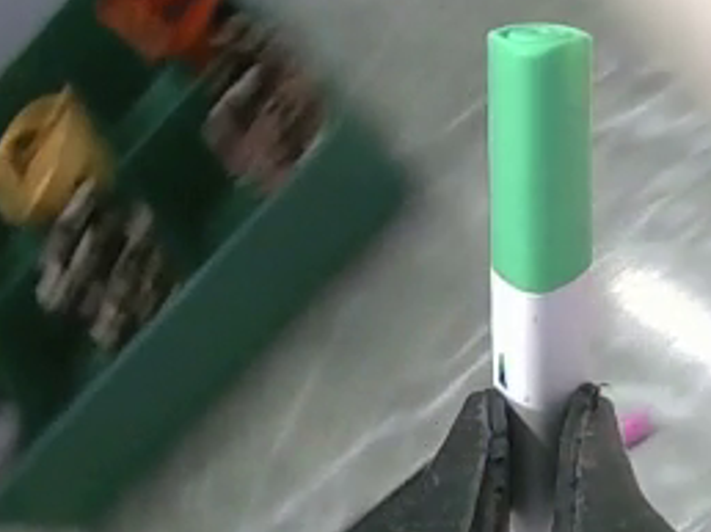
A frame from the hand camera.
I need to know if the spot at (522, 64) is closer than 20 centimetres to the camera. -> Yep
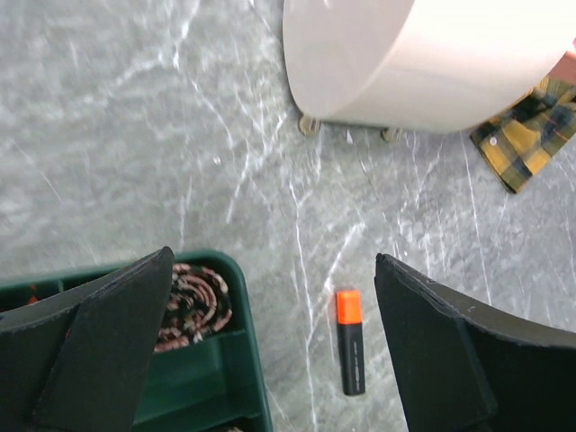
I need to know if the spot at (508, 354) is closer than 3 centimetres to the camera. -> Nope
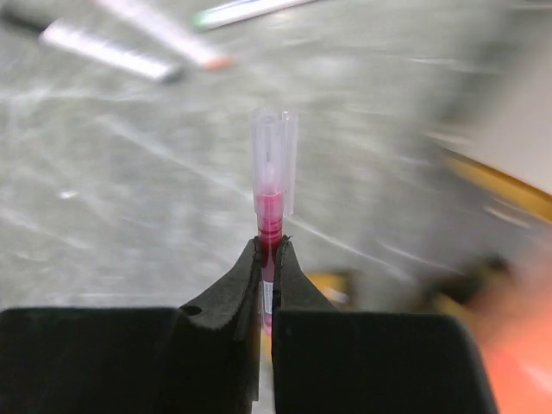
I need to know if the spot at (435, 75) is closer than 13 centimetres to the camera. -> Nope
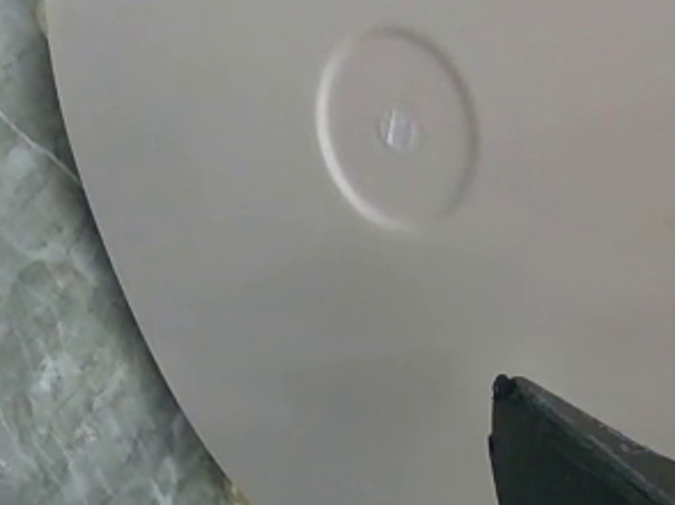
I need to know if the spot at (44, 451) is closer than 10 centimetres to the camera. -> Nope
